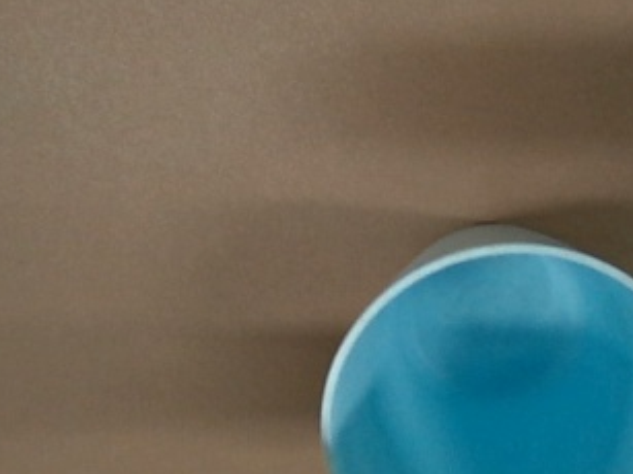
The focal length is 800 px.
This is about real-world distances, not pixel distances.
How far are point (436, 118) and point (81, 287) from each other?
0.118m

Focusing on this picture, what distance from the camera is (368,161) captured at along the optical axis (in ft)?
0.754

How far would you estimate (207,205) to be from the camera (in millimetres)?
240

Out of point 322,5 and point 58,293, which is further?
point 58,293

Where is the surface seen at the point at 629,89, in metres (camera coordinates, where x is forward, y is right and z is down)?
(0.214, 0.087, -0.041)

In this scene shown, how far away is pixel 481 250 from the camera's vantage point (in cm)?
16.7

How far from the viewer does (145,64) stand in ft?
0.772

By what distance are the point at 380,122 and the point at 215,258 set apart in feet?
0.209

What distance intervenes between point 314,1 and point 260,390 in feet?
0.382

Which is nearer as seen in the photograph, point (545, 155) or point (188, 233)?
point (545, 155)

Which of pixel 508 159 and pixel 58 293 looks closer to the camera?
pixel 508 159

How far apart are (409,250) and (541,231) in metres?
0.039

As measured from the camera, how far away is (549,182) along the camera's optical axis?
0.223m

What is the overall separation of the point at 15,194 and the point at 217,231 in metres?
0.062

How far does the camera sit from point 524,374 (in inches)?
9.16

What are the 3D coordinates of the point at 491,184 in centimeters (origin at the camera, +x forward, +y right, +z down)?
(22.5, 5.0, -1.5)

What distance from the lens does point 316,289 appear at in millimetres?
239

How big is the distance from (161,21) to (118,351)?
0.100 m

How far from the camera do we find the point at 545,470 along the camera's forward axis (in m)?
0.201

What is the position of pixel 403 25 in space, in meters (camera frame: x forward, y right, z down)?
(0.221, 0.024, -0.059)

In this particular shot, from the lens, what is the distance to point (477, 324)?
0.233 meters
